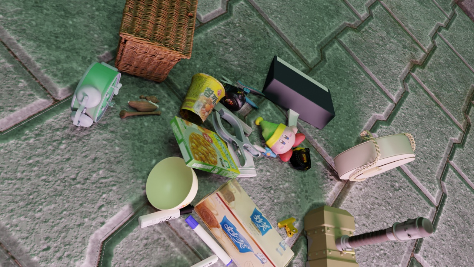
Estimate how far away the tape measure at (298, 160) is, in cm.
99.1
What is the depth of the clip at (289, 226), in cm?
88.5
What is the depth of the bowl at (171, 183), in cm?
76.3
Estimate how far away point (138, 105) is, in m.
0.81
